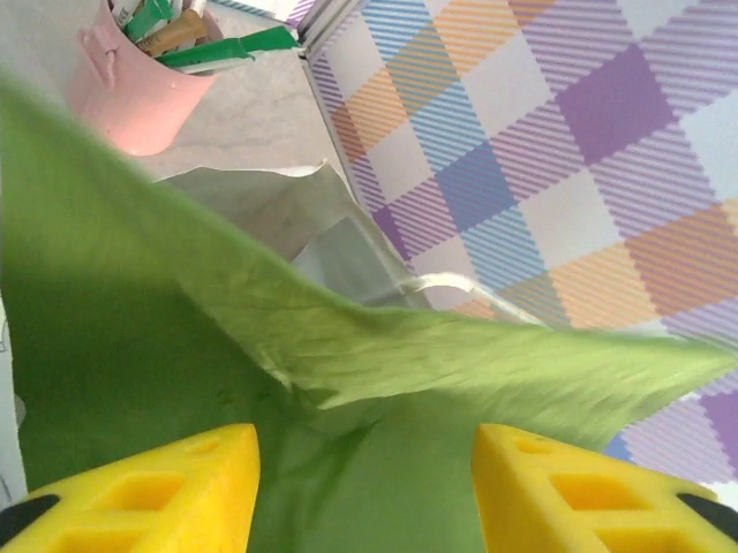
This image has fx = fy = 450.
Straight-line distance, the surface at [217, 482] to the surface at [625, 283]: 51.7 cm.
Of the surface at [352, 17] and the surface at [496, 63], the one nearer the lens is the surface at [496, 63].
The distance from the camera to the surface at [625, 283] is 48.5 cm.
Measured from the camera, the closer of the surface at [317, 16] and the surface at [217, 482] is the surface at [217, 482].
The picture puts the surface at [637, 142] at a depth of 45.8 cm.
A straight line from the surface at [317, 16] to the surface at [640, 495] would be 74.1 cm long.
